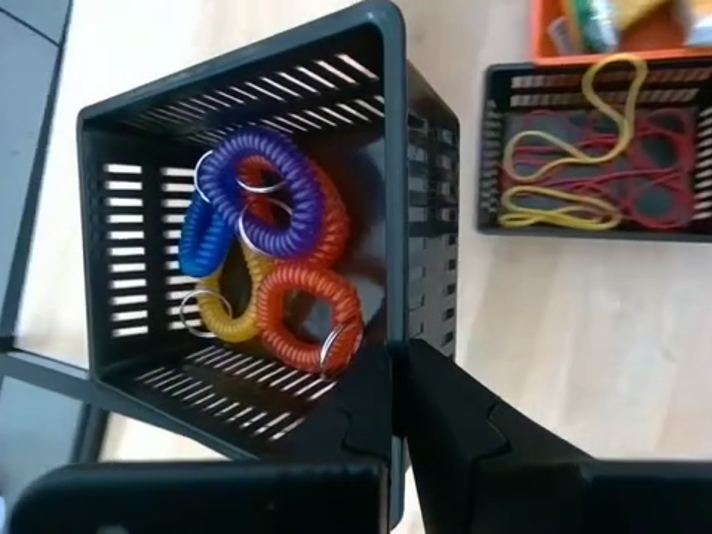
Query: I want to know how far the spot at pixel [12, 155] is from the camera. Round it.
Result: 181 cm.
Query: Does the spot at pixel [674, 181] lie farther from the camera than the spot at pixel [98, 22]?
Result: Yes.
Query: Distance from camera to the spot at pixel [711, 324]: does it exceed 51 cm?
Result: No.
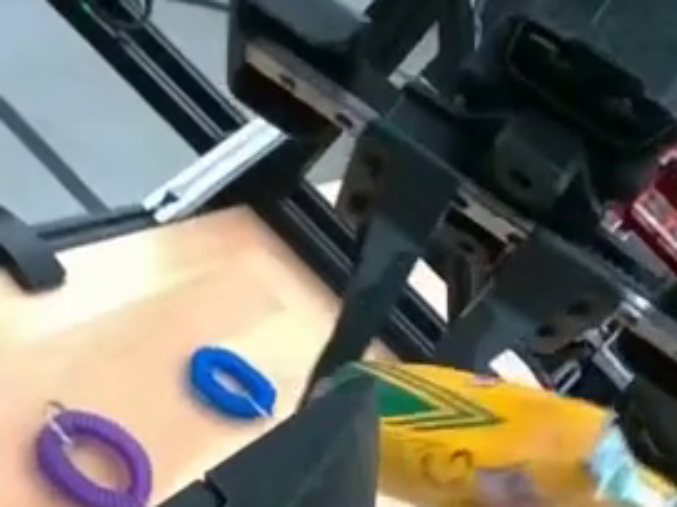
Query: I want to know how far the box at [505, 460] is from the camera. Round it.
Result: 13 cm.
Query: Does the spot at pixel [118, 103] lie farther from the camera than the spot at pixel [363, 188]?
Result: Yes.
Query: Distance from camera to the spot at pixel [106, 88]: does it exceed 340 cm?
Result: No.
